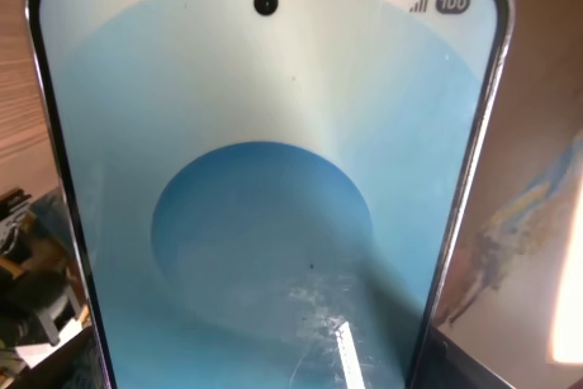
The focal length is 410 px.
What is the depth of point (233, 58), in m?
0.066
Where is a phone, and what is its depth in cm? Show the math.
Position in the image: (268, 102)
Endpoints: (66, 198), (463, 198)
Size in the image = 463 - 66 = 397 px
Real size ≈ 7.3 cm
Distance = focal length * real size / size in the image = 410 * 7.3 / 397 = 7.5 cm
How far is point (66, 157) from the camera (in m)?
0.074
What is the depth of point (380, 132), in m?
0.070
